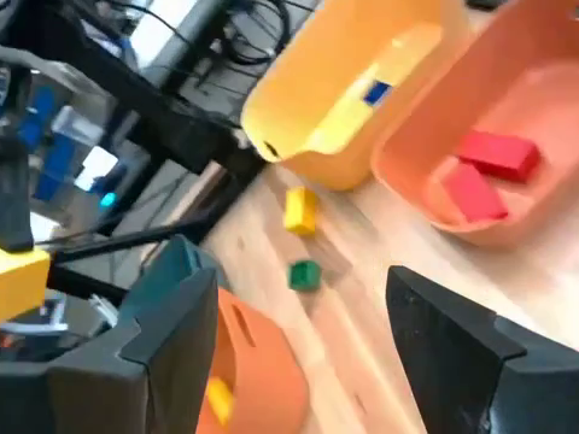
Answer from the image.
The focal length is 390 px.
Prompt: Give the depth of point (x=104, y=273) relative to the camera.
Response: approximately 31.1 inches

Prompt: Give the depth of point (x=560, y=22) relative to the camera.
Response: approximately 13.8 inches

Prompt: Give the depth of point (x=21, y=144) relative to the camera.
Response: approximately 8.6 inches

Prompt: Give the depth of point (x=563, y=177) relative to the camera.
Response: approximately 11.8 inches

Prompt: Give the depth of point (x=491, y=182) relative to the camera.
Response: approximately 14.8 inches

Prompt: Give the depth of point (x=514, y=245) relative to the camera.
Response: approximately 13.6 inches

